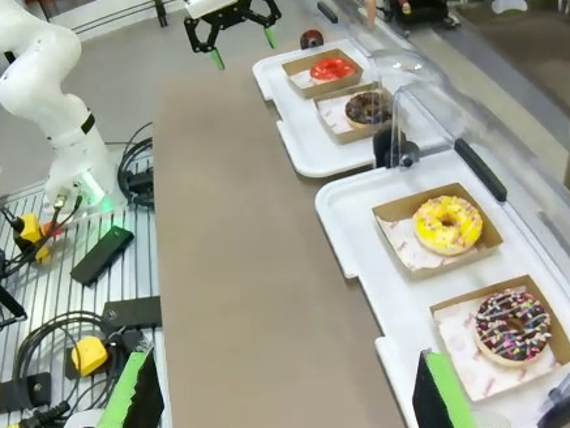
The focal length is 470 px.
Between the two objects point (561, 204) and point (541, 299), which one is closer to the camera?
point (561, 204)

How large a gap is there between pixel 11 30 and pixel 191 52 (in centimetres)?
258.4

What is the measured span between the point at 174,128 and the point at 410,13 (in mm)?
2547

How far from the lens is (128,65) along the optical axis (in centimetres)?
328.4

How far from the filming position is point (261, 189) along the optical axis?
0.784 meters

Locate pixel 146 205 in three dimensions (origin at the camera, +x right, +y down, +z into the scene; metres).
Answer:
(-0.309, -0.020, 1.028)

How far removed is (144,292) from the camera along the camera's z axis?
857 millimetres

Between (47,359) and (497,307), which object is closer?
(497,307)

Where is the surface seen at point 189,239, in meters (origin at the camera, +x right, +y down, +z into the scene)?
(-0.149, 0.040, 0.731)

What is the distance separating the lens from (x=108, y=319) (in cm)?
80.4

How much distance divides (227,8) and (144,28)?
12.077 ft

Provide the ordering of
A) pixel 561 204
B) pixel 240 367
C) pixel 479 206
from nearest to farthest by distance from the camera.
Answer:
pixel 561 204 → pixel 240 367 → pixel 479 206

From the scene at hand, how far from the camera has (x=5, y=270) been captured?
3.040 feet

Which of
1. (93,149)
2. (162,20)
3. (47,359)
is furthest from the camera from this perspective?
(162,20)

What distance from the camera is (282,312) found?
606mm

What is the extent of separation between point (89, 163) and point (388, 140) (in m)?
0.664

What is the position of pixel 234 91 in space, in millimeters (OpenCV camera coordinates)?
(-113, -275, 1039)

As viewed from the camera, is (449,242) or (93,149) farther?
(93,149)

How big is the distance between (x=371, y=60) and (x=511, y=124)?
1.803 metres

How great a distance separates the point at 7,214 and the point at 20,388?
1.507 ft

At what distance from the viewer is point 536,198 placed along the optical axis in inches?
16.57

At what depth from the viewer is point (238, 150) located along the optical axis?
0.875 meters

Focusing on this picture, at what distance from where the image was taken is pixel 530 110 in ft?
7.303
